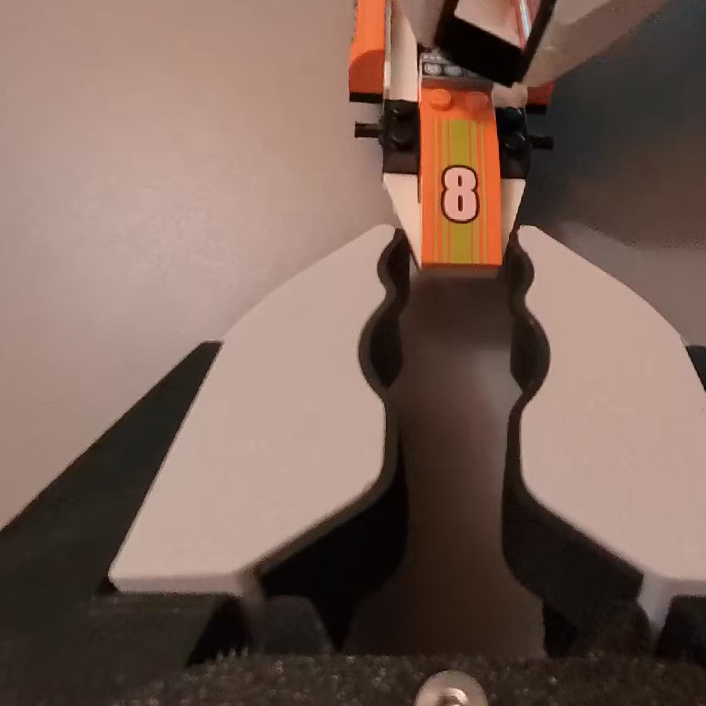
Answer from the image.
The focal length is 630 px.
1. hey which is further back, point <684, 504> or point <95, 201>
In this photo, of point <684, 504> and point <95, 201>, the more distant one is point <95, 201>.
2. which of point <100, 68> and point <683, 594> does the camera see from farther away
Between point <100, 68> and point <683, 594>, the greater distance from the camera belongs to point <100, 68>.
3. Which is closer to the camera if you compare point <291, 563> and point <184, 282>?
Point <291, 563> and point <184, 282> differ in depth, and the closer of them is point <291, 563>.
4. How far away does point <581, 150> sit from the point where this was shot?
From the look of it, point <581, 150> is 154mm from the camera.
